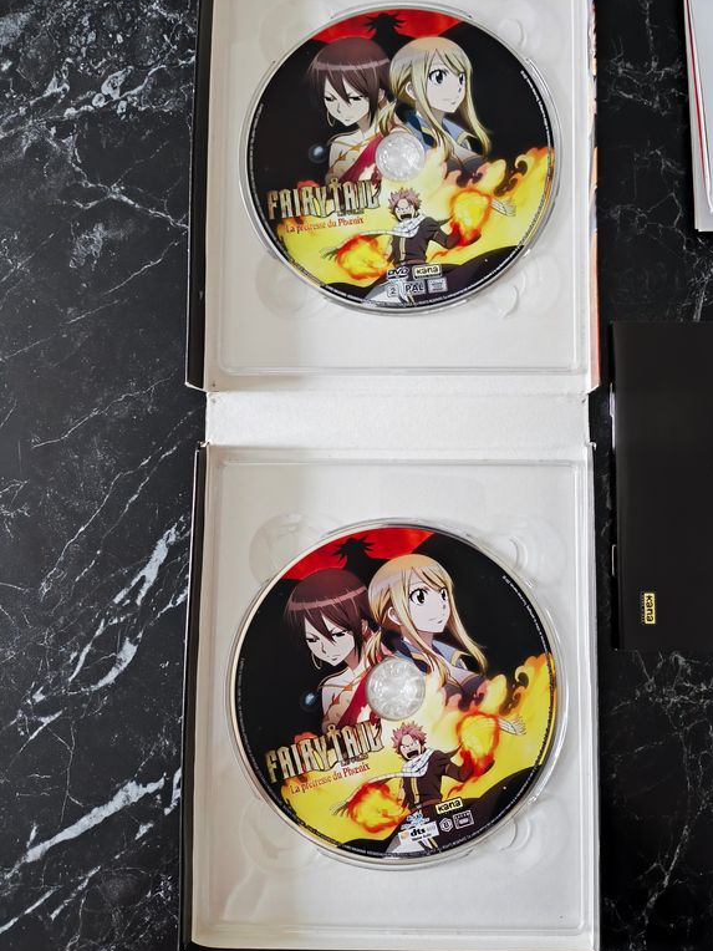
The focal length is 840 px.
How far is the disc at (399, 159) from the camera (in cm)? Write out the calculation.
Opposite edges: (247, 159), (554, 159)
Real size: about 11.8 cm
Size in pixels = 554 - 247 = 307 px
Distance from the camera = focal length * real size / size in pixels = 840 * 11.8 / 307 = 32.3 cm
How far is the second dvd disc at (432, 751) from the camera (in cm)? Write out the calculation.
Opposite edges: (400, 523), (400, 862)
Real size: about 12.4 cm
Size in pixels = 862 - 523 = 339 px
Distance from the camera = focal length * real size / size in pixels = 840 * 12.4 / 339 = 30.7 cm
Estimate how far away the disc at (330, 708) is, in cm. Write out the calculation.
Opposite edges: (394, 524), (394, 861)
Real size: about 12.3 cm
Size in pixels = 861 - 524 = 337 px
Distance from the camera = focal length * real size / size in pixels = 840 * 12.3 / 337 = 30.7 cm
